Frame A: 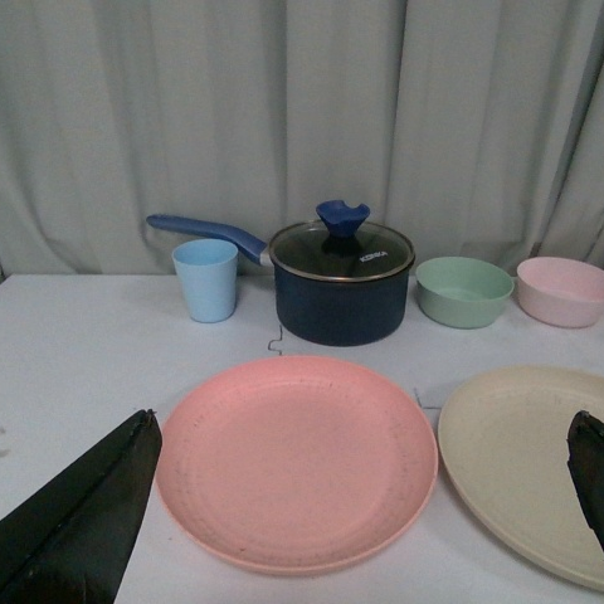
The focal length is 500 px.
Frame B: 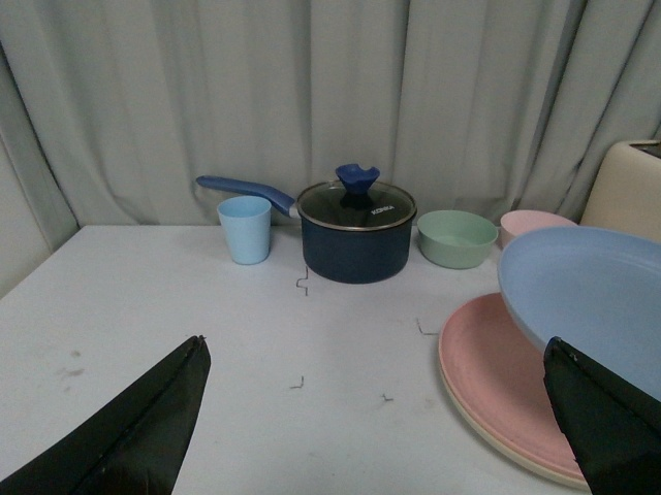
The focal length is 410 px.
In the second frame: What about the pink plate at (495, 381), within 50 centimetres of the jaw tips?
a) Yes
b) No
a
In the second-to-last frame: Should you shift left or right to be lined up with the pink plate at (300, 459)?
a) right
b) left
b
